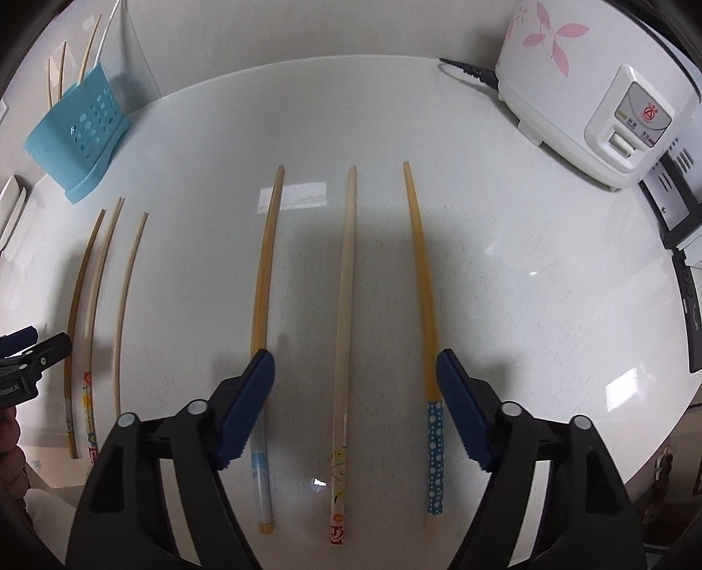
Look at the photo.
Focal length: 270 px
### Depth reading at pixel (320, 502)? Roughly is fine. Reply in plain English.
Looks like 107 mm.

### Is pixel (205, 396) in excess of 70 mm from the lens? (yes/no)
Yes.

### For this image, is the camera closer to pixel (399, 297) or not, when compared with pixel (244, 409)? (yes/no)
No.

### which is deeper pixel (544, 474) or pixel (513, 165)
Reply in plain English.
Pixel (513, 165), I'd say.

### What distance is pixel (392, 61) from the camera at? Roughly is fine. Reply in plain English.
Pixel (392, 61) sits about 274 mm away.

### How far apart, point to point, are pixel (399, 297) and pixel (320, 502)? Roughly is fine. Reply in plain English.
It comes to 123 mm.

